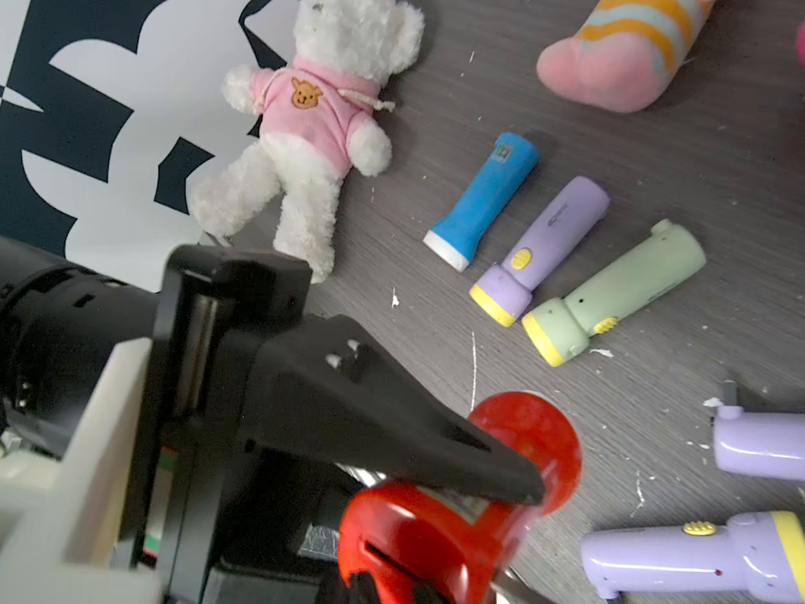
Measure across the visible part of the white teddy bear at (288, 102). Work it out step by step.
True span ≈ 20.7 cm
Opposite edges: (227, 74), (391, 151)
Span in pixels = √((391 - 227)² + (151 - 74)²) = 181 px
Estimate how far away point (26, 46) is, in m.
0.470
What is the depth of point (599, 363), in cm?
34.6
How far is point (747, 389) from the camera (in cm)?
29.1
